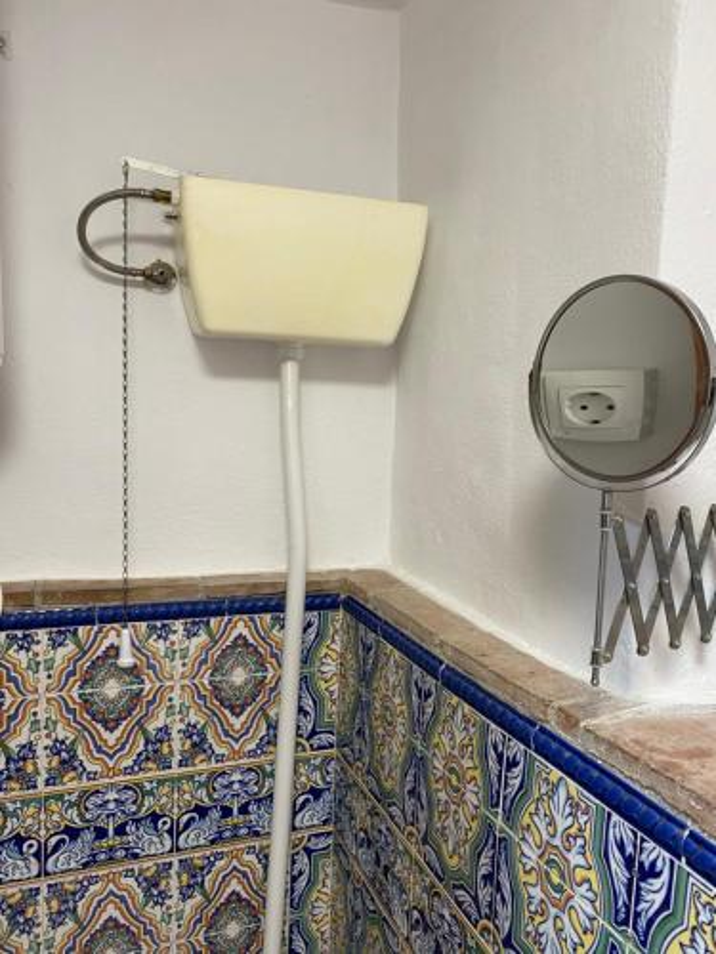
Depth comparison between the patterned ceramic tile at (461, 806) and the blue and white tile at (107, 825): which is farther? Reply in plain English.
Of the pair the patterned ceramic tile at (461, 806) and the blue and white tile at (107, 825), the one farther out is the blue and white tile.
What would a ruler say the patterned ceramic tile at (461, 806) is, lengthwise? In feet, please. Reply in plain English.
Based on the photo, the length of the patterned ceramic tile at (461, 806) is estimated at 0.9 ft.
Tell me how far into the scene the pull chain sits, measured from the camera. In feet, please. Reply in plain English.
From where the picture was taken, the pull chain is about 5.4 ft away.
